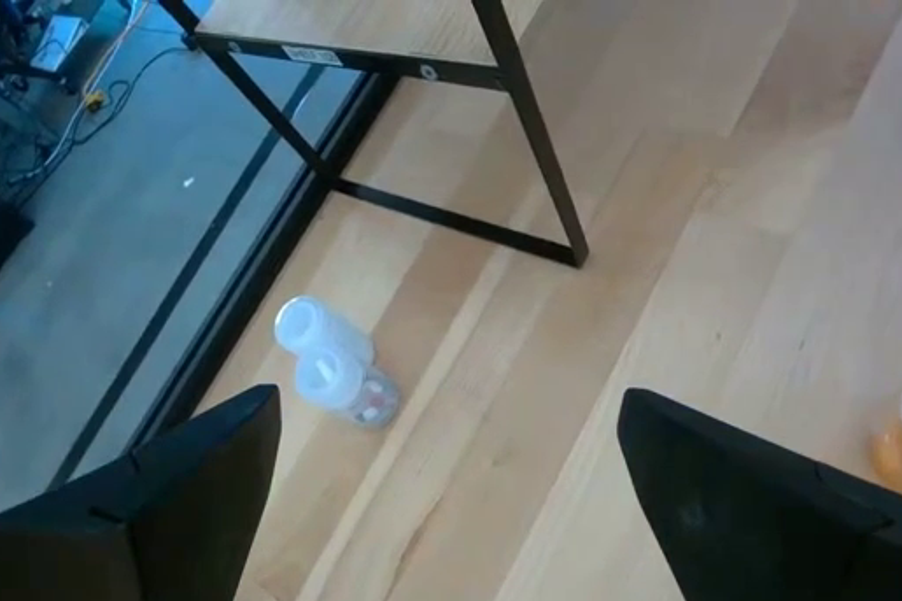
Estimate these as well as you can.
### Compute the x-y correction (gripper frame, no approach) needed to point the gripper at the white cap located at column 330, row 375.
left by 46mm; down by 71mm

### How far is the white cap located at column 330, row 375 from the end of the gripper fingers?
189mm

